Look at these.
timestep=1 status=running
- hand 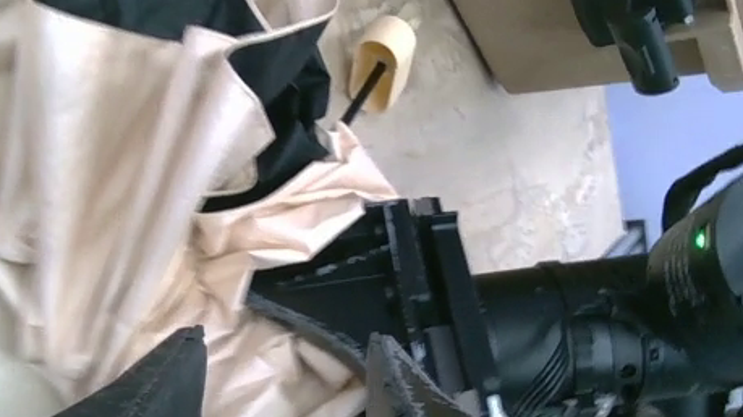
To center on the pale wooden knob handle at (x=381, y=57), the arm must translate right.
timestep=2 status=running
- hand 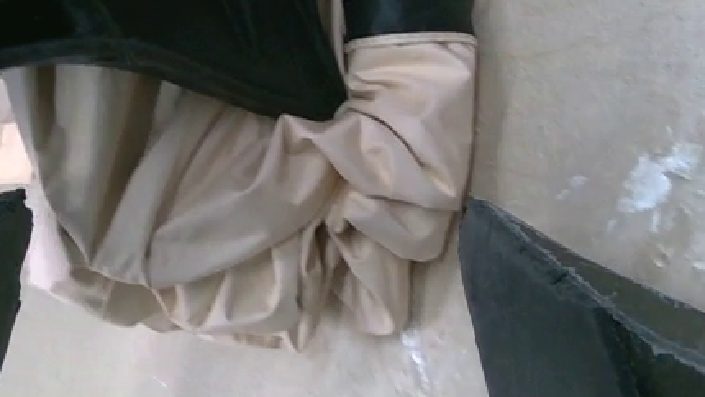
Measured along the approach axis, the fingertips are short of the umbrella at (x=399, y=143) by two centimetres.
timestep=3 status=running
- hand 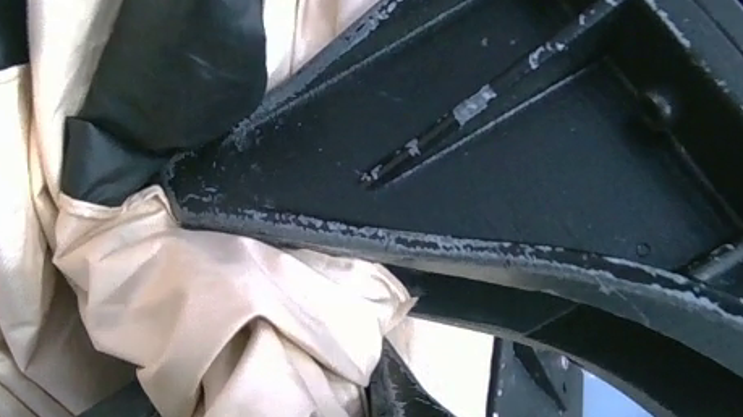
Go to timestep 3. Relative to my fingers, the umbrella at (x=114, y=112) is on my left.
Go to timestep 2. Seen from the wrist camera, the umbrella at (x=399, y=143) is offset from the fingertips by four centimetres to the right.
